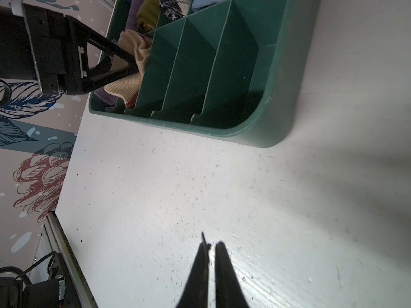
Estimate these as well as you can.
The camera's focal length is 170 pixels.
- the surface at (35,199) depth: 594 millimetres.
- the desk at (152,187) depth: 283 millimetres.
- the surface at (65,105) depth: 596 millimetres.
